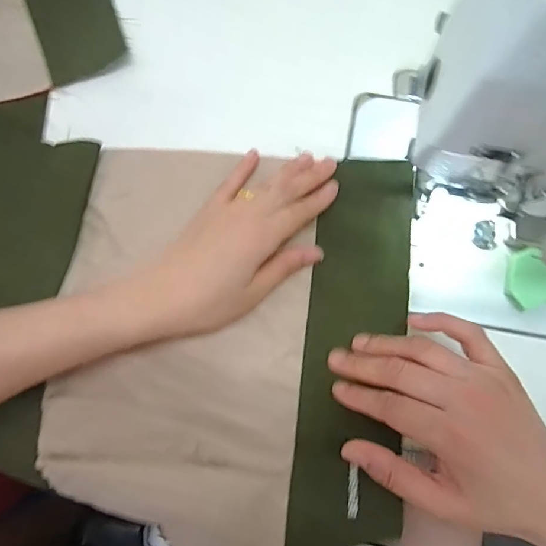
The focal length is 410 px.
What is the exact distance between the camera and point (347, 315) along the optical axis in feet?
1.01

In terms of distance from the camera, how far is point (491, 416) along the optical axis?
228 mm

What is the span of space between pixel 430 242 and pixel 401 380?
12.5 centimetres

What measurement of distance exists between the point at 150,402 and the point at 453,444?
7.68 inches

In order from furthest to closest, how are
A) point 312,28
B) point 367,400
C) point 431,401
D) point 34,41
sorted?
point 312,28, point 34,41, point 367,400, point 431,401

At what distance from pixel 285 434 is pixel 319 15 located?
43.6 centimetres

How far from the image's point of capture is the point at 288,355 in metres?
0.30

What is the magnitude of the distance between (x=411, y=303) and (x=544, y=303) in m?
0.10

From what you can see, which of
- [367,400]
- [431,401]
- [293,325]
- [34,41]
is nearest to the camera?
[431,401]

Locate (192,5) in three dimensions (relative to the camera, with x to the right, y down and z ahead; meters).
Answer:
(-0.078, -0.261, 0.399)

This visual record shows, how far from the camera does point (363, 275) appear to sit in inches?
12.39

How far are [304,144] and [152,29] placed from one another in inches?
8.34

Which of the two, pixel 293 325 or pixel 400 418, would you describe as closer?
pixel 400 418

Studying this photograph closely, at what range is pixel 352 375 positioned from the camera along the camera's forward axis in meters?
0.28

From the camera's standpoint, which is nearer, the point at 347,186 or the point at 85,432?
the point at 85,432

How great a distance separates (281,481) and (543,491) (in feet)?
0.50

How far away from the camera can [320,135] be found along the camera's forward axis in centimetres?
51.3

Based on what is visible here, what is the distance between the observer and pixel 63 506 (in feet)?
1.79

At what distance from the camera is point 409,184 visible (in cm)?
32.8

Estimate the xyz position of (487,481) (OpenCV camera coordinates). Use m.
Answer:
(0.118, 0.115, 0.226)

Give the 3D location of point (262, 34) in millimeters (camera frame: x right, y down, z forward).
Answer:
(-11, -262, 449)

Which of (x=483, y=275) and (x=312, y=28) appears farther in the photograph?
(x=312, y=28)

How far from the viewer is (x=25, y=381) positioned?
25.9cm
